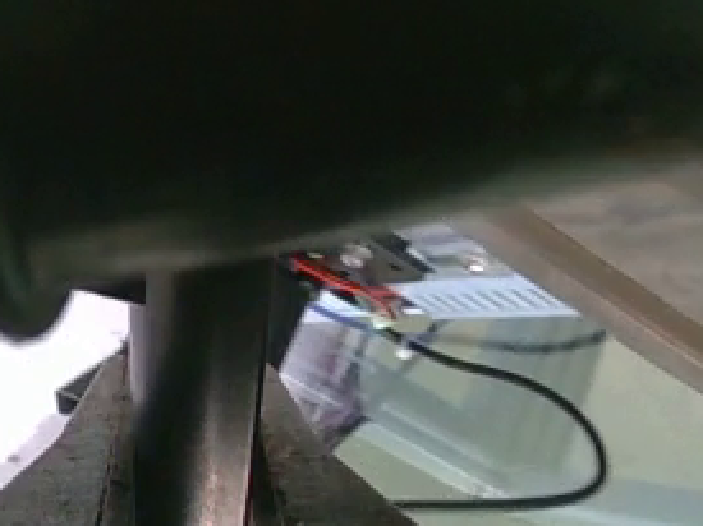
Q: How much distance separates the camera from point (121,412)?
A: roughly 0.121m
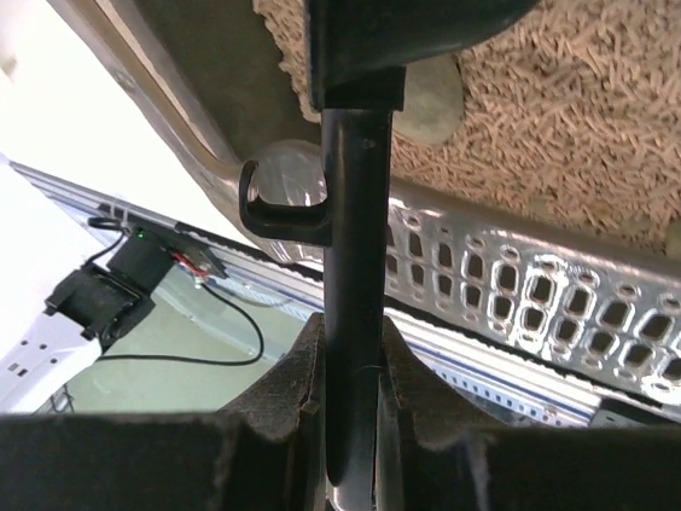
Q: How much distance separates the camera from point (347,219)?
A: roughly 0.090m
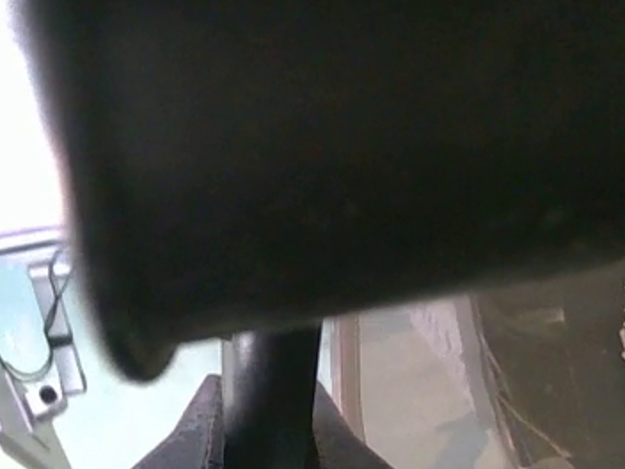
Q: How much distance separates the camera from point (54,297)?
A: roughly 0.895m
